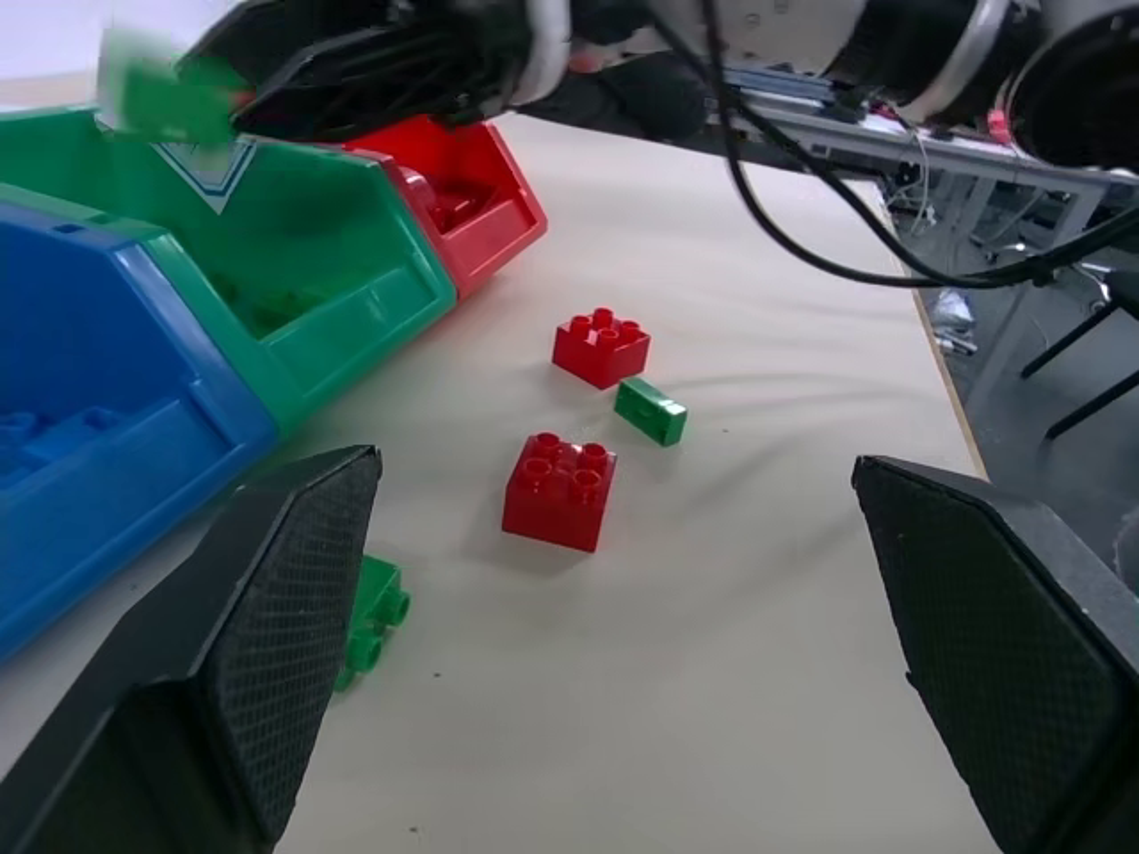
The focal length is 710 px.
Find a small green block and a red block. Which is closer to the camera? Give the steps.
Small green block: pixel (650, 410), depth ≈ 27.9 cm
Red block: pixel (559, 484), depth ≈ 21.9 cm
Comparison: 21.9 < 27.9
Closer: red block
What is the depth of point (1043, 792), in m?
0.06
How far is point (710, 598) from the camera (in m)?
0.21
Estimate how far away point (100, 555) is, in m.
0.16
